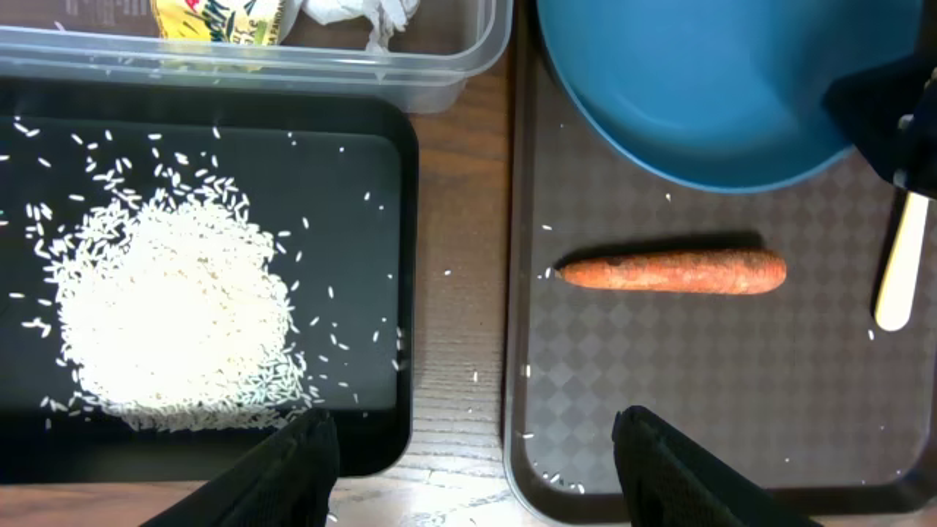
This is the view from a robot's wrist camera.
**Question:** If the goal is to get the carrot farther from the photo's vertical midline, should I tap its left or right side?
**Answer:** left

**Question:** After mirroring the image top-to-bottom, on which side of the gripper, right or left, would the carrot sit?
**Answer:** right

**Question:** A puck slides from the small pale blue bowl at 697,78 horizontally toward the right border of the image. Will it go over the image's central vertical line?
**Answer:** no

